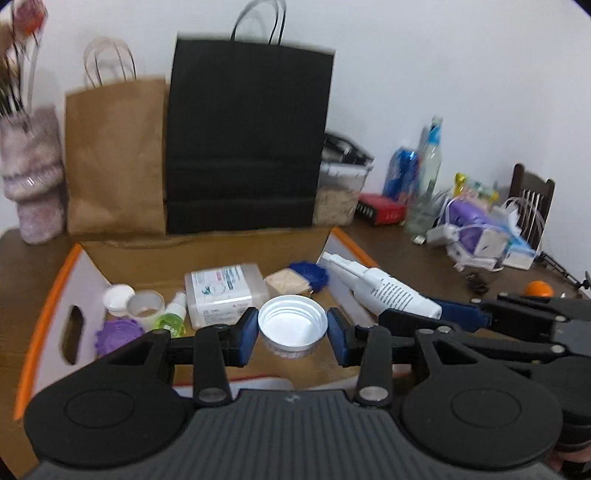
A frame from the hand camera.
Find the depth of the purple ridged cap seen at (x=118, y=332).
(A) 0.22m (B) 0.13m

(A) 0.22m

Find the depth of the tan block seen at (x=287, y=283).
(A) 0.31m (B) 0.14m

(A) 0.31m

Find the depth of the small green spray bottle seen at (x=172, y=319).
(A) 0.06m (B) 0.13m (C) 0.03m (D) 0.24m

(D) 0.24m

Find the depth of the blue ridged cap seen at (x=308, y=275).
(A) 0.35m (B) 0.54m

(A) 0.35m

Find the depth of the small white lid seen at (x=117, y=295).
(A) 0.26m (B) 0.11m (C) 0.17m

(A) 0.26m

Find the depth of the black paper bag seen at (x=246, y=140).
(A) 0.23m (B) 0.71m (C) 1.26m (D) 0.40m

(D) 0.40m

